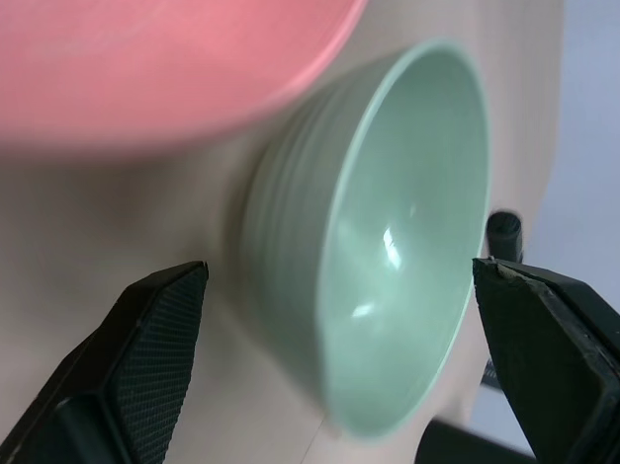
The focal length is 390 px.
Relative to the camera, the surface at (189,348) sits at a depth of 8.7 centimeters.
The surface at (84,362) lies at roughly 6.1 centimeters from the camera.
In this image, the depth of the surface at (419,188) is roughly 19.2 centimeters.
